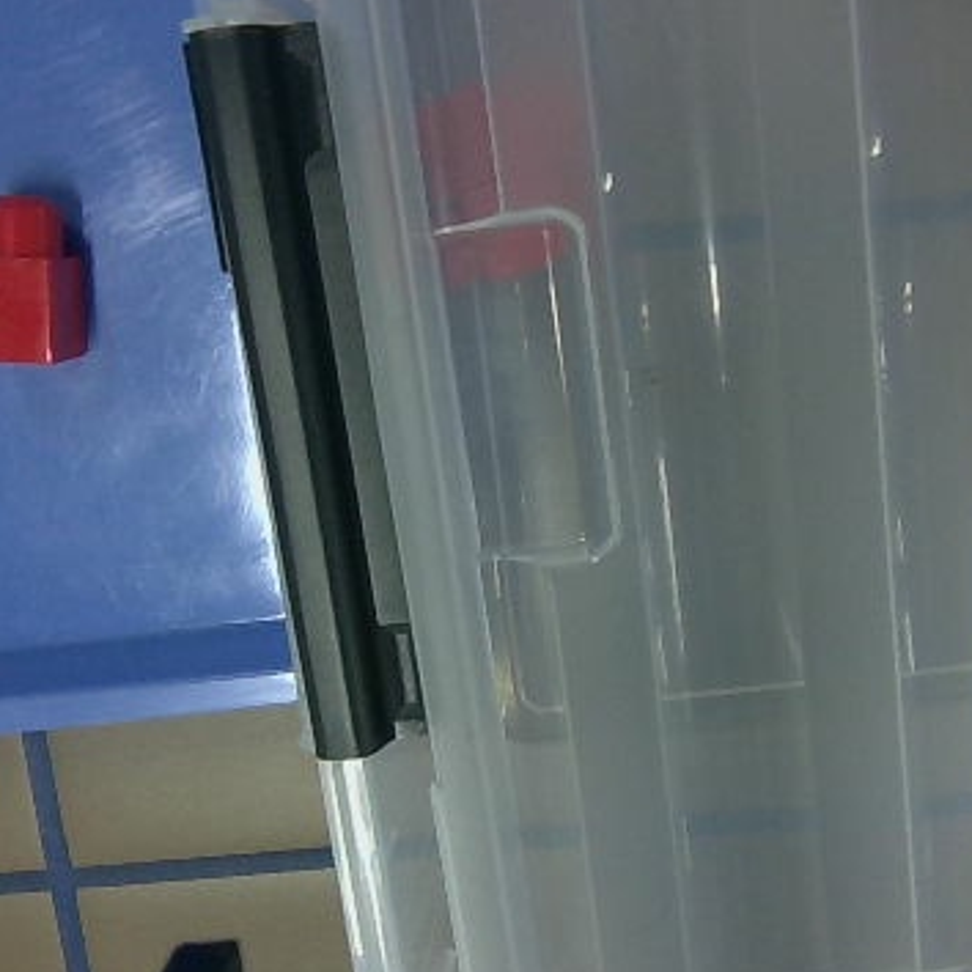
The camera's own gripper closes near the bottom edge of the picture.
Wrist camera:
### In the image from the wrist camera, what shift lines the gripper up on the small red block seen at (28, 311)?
18.8 cm to the left and 9.3 cm up to line up with the small red block seen at (28, 311).

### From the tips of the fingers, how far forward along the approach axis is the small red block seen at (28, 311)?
Approximately 29.5 cm.

